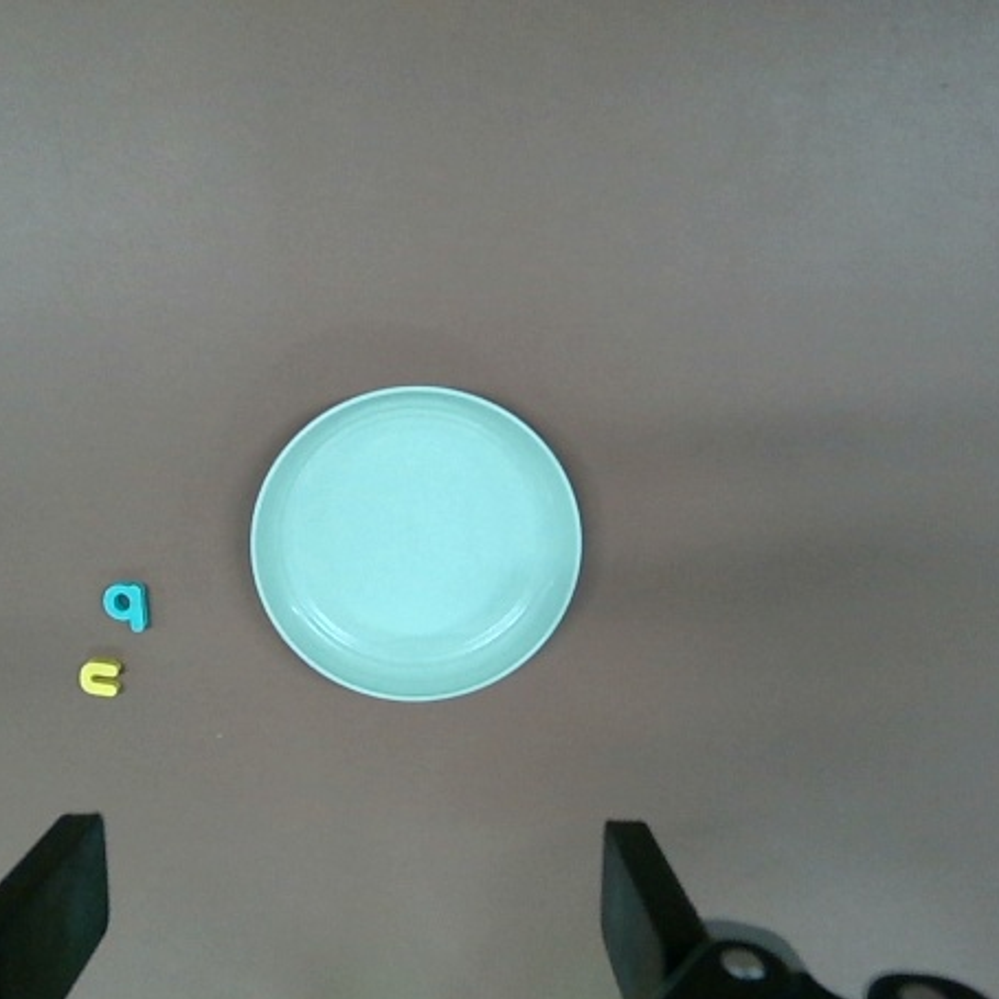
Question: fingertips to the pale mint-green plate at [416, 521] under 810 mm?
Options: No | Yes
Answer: Yes

